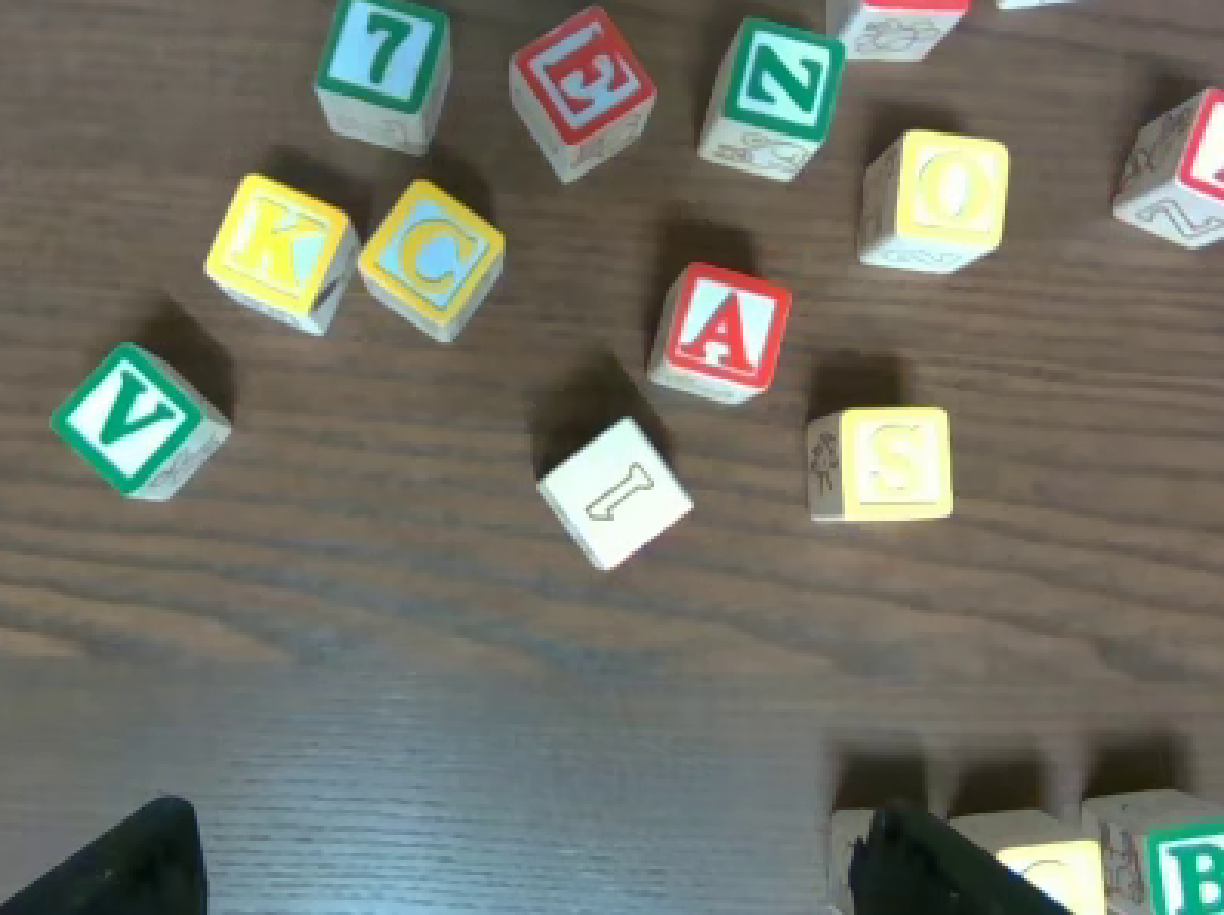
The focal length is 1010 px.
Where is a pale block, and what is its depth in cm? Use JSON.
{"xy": [615, 497], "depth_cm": 26.5}
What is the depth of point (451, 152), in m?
0.296
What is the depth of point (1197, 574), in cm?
30.1
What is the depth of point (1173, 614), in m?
0.301
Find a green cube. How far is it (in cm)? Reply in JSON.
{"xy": [386, 53], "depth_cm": 26.6}
